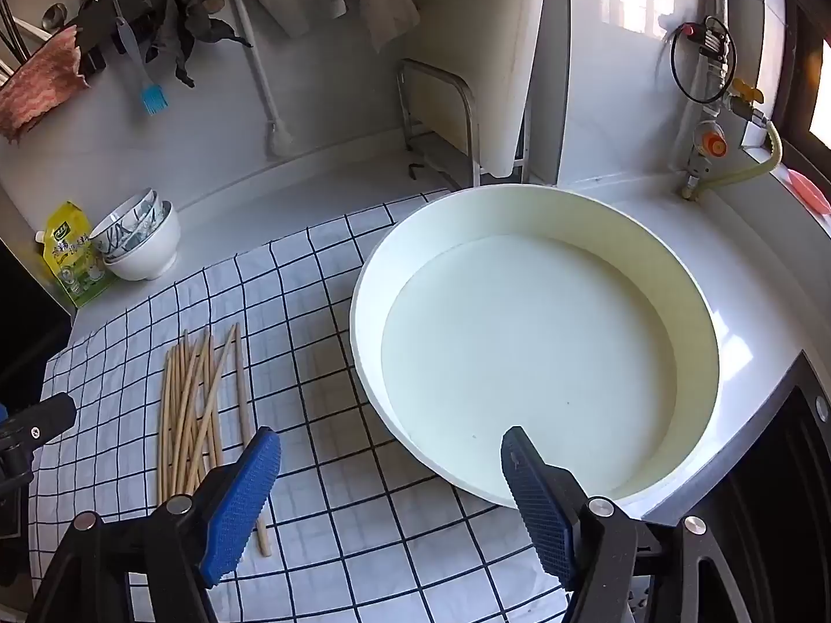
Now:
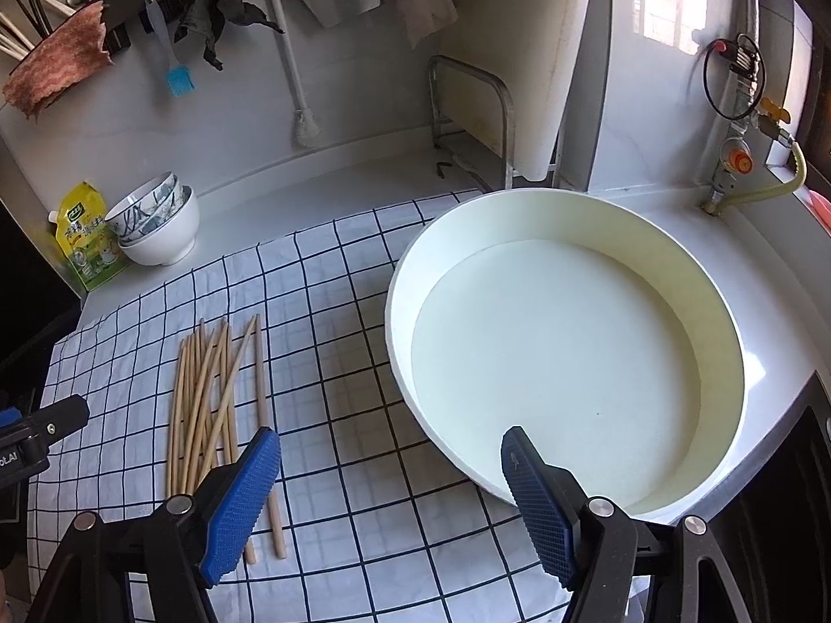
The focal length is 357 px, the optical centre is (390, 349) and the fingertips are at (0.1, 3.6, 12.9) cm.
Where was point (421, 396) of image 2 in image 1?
[392, 395]
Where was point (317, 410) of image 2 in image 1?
[295, 413]
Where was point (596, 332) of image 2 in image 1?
[567, 323]
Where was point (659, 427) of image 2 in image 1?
[635, 414]
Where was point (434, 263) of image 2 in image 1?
[402, 264]
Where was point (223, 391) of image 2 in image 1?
[207, 398]
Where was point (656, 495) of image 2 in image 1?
[634, 481]
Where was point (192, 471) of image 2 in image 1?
[180, 477]
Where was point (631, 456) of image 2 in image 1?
[607, 443]
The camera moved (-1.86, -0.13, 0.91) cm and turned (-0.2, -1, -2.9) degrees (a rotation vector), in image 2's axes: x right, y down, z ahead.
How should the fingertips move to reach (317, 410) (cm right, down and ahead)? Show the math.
In image 1: (295, 413)
Lens distortion: too large to triangulate
Estimated depth ≈ 29.0 cm
Right of the camera ≈ -6.1 cm
Down from the camera ≈ 5.1 cm
Offset = (right, down, depth) - fingertips = (-6.1, 5.1, 29.0) - (0.1, 3.6, 12.9) = (-6.2, 1.5, 16.1) cm
Between the fingers? no
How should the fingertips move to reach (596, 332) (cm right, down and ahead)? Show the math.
In image 1: (567, 323)
Lens distortion: too large to triangulate
Estimated depth ≈ 26.3 cm
Right of the camera ≈ 17.3 cm
Down from the camera ≈ -1.4 cm
Offset = (right, down, depth) - fingertips = (17.3, -1.4, 26.3) - (0.1, 3.6, 12.9) = (17.2, -5.0, 13.4) cm
Between the fingers? no
